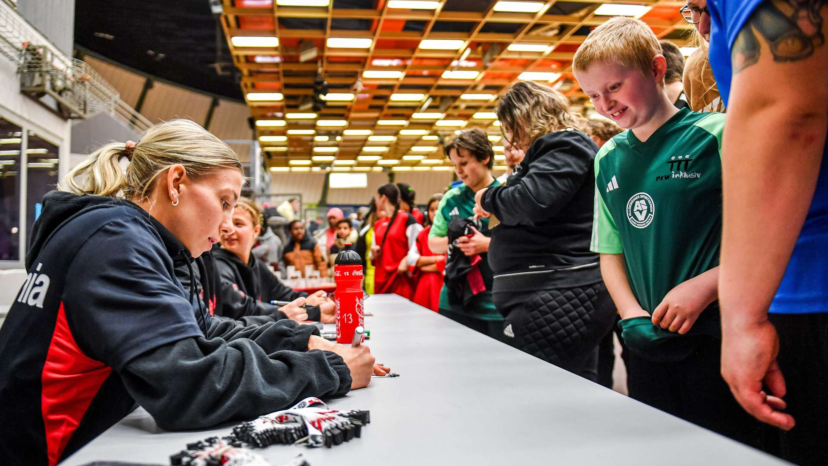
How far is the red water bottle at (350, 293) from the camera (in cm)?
134.3
